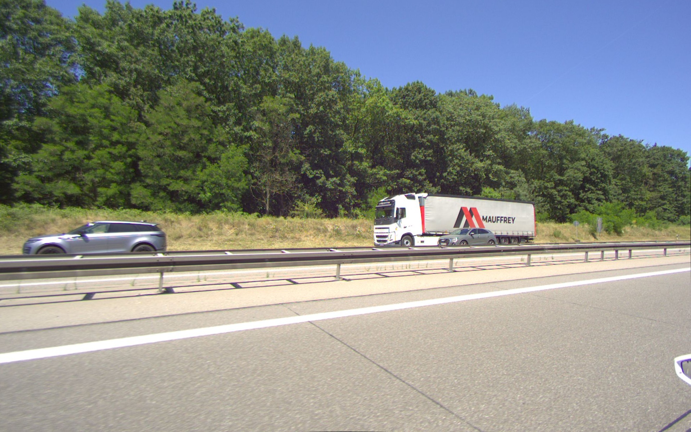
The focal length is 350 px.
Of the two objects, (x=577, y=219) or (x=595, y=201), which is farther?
(x=595, y=201)

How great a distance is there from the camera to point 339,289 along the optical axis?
7305 millimetres

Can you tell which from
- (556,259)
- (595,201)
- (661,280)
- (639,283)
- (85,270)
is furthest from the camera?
(595,201)

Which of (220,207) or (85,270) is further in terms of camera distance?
(220,207)

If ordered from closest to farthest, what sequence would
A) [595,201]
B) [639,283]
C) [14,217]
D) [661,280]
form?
[639,283], [661,280], [14,217], [595,201]

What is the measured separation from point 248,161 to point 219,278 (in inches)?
1416

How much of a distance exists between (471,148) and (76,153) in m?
58.8

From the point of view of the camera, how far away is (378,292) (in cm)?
704

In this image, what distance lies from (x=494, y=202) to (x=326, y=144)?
23.2m

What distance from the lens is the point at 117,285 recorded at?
7.36 meters

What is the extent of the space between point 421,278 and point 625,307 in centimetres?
405

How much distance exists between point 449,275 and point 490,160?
56.5 meters

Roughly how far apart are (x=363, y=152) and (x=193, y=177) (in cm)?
2516

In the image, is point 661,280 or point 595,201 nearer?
point 661,280

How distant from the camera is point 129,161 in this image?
110 ft

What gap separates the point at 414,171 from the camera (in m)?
54.7

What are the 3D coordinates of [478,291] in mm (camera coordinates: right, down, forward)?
(2695, 1453, 7344)

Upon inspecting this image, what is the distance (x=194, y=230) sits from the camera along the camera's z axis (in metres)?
14.1

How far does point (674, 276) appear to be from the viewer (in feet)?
32.6

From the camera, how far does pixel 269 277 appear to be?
875cm

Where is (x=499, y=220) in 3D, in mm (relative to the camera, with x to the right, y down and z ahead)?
(12981, 140, 30380)

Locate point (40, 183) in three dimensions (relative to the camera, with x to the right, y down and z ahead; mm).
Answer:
(-25983, -2849, 29897)

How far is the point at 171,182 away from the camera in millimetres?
35816
